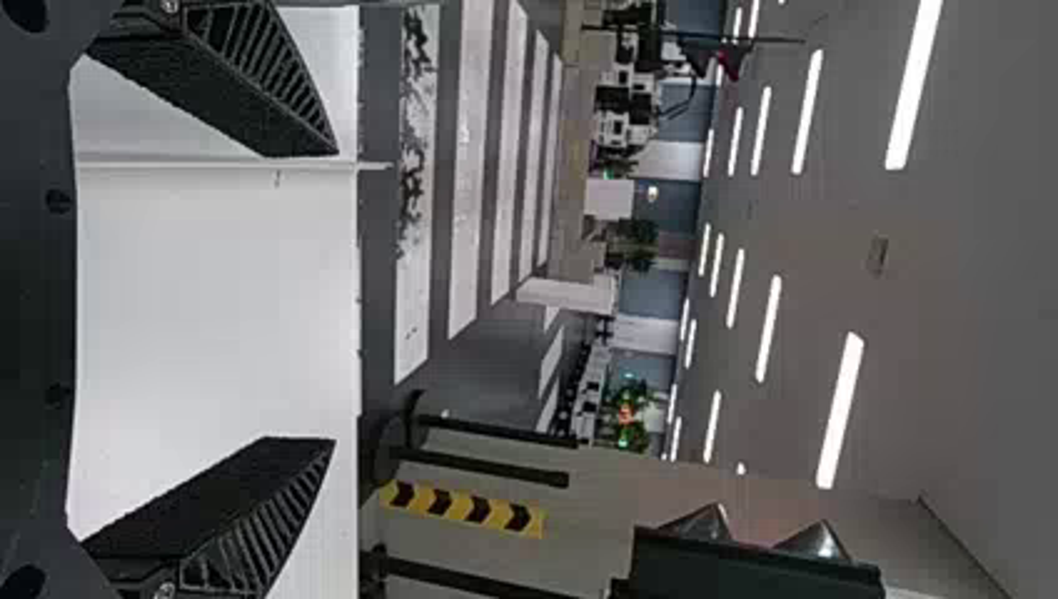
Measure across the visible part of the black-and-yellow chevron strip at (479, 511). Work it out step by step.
Physical size: about 78.1 cm
Endpoints: (380, 491), (541, 524)
Size in the image = sqrt((541 - 380)^2 + (524 - 491)^2) = 164 px
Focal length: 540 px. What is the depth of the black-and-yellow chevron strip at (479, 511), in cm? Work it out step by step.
Distance from the camera = focal length * physical size / size in the image = 540 * 78.1 / 164 = 257.2 cm
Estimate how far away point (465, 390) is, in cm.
383.6
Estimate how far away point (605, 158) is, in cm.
990.5
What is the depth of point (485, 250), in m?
3.861
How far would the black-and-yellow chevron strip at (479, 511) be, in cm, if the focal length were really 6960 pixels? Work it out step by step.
Distance from the camera = focal length * physical size / size in the image = 6960 * 78.1 / 164 = 3314.5 cm
